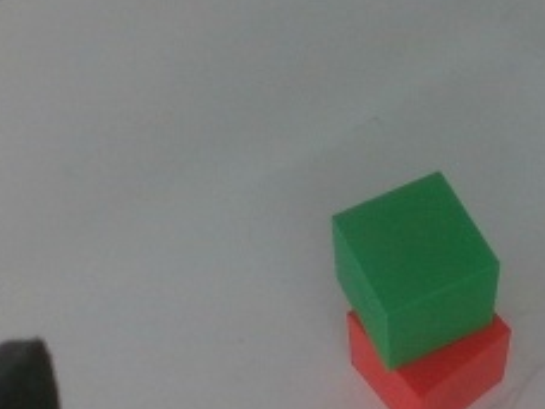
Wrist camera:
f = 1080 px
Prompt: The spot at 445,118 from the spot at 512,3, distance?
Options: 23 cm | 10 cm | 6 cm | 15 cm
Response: 10 cm

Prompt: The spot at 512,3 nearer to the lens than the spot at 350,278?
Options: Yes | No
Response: No

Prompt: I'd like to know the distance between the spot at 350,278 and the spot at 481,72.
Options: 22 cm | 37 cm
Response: 22 cm

